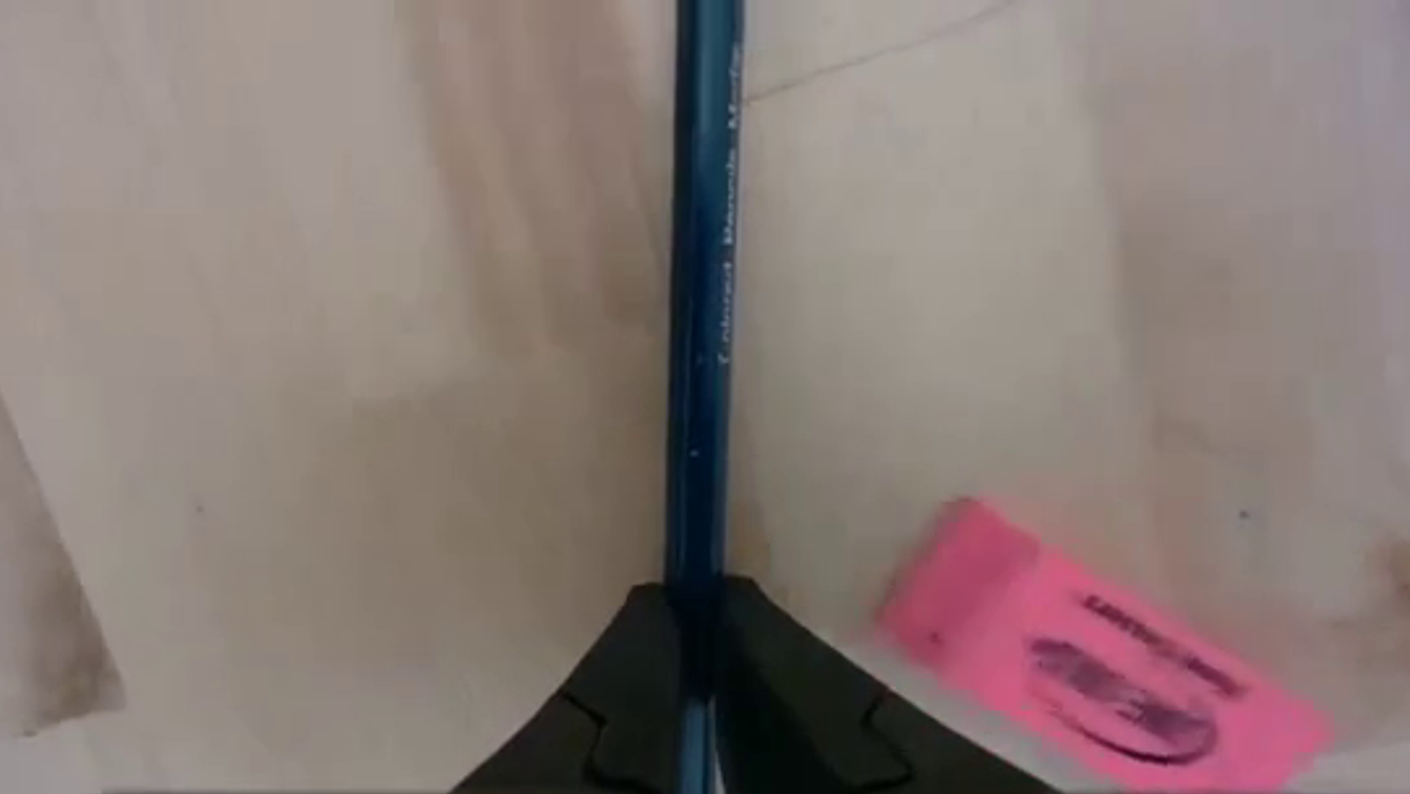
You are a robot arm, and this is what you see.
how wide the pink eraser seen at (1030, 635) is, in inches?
0.8 in
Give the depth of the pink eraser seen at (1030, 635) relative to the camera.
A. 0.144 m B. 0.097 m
B.
